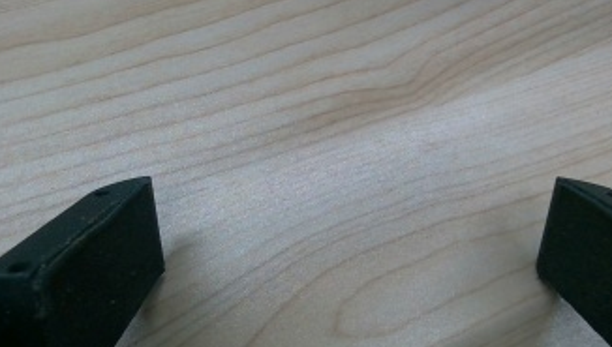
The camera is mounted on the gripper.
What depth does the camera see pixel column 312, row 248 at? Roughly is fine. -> 10 centimeters
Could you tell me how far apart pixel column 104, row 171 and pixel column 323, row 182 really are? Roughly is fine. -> 6 centimeters
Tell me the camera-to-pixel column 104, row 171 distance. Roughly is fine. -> 11 centimeters
